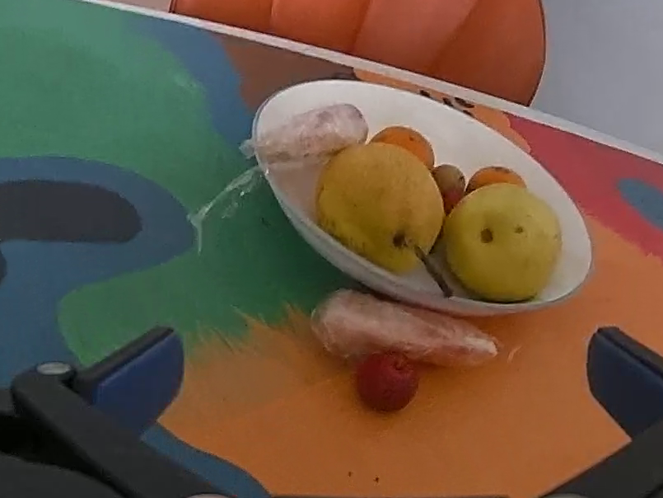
What is the distance between the camera and the plastic-wrapped pinkish fruit at pixel x=352, y=323? 245 millimetres
40 millimetres wide hole, the small red fruit at pixel x=388, y=379 pass or not yes
